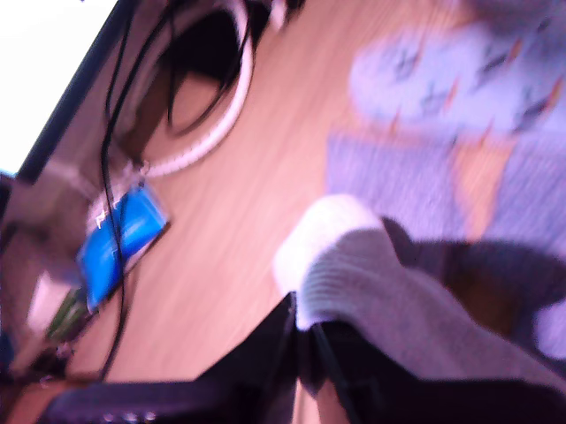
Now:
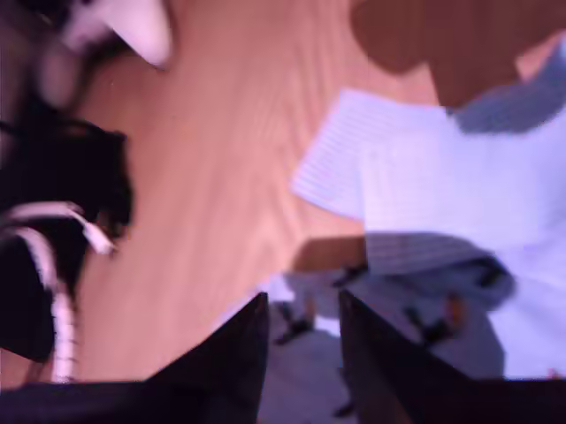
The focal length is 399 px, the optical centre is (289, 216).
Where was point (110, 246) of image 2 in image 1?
[283, 27]
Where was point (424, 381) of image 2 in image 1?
on the gripper
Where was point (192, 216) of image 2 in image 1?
[346, 13]
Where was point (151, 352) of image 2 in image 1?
[298, 92]
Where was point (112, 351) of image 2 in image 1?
[272, 90]
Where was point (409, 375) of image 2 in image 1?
on the gripper
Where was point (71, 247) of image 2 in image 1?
[255, 24]
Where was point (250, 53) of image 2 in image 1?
out of view
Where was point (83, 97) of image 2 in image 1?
out of view
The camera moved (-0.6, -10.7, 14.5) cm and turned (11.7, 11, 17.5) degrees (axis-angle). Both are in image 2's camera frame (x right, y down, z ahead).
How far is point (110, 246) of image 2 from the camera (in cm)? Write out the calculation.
Match in image 1: (283, 27)
Lens distortion: small
Without the rotation = (283, 27) rotated by (-11.7, -11, -17.5) degrees = (166, 135)
Shift in y = 135 - 246 = -111 px
Pixels from centre = 135 - 216 = -81 px
Depth = (focal length * move down - pixels from centre * move ahead) / shift = (399 * (-10.7) - (-81) * 14.5) / (-111) = (-4269.3 - (-1174.5)) / (-111) = -3094.8 / (-111) = 27.9 cm
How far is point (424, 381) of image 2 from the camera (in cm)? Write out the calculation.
Match in image 1: it moves with the camera, so can't triangulate
Depth ~ 7.5 cm
